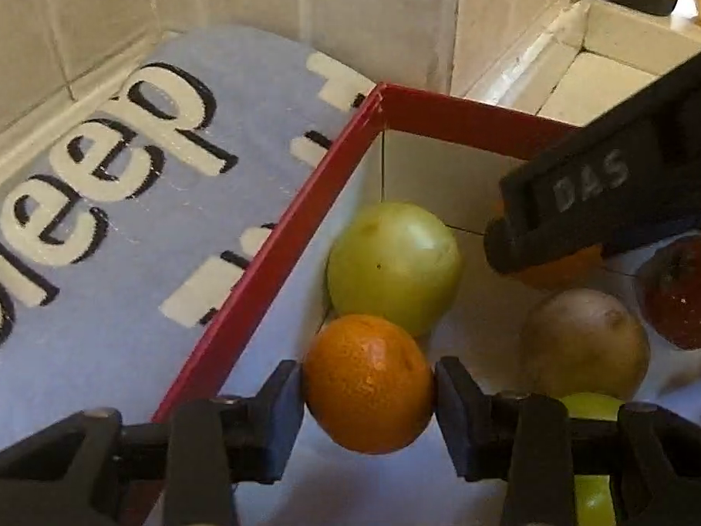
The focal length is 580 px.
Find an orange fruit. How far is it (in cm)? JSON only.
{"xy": [368, 381], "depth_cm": 12.9}
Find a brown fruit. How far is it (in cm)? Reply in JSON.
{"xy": [582, 340], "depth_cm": 16.8}
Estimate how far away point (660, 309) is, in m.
0.193
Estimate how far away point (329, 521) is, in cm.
16.0
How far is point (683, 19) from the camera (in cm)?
38.4
